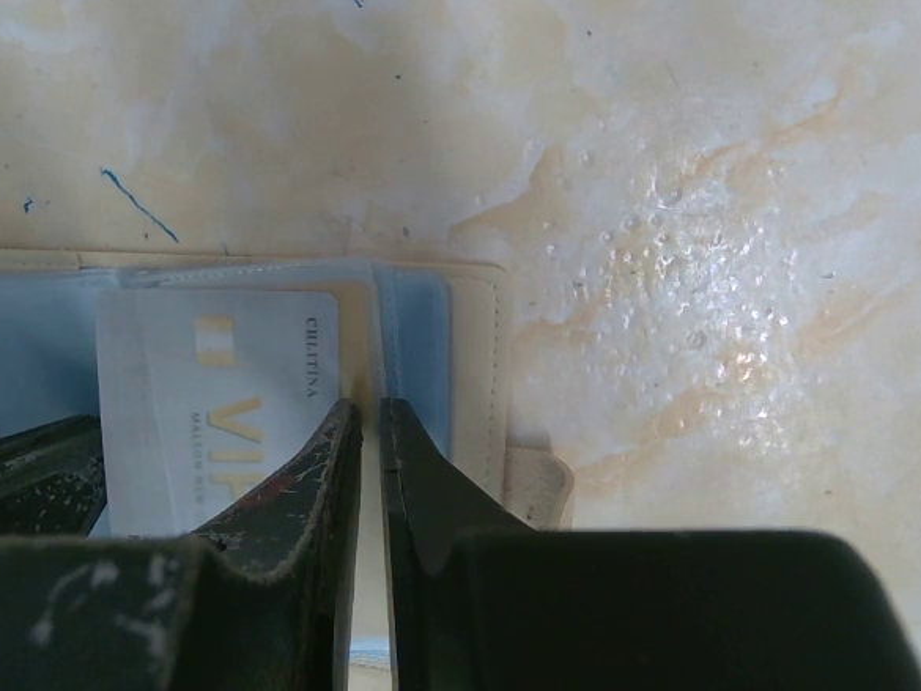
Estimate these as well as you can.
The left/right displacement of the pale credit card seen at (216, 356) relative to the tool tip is 3.6 cm left.
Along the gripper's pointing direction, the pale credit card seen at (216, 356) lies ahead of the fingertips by 1.4 cm.
